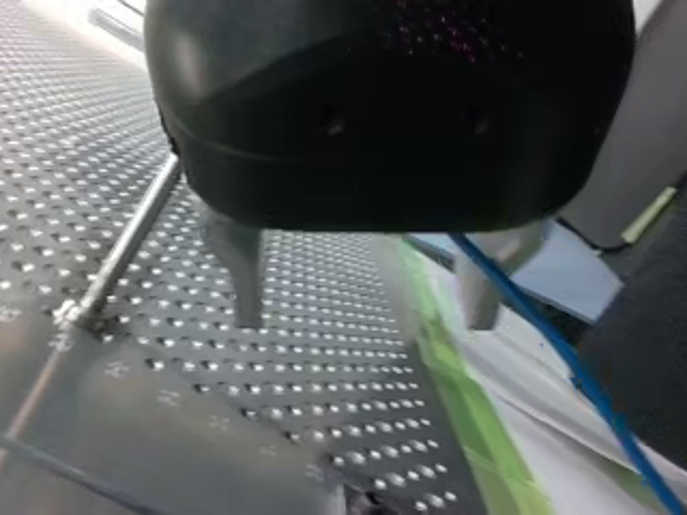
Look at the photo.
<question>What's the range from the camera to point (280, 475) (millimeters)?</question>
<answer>222</answer>
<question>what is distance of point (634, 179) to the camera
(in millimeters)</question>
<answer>1326</answer>
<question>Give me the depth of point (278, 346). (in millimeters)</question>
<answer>316</answer>
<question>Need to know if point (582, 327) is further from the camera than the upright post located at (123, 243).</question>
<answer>yes</answer>
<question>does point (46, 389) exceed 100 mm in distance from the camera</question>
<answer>yes</answer>
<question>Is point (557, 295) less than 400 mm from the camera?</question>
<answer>no</answer>
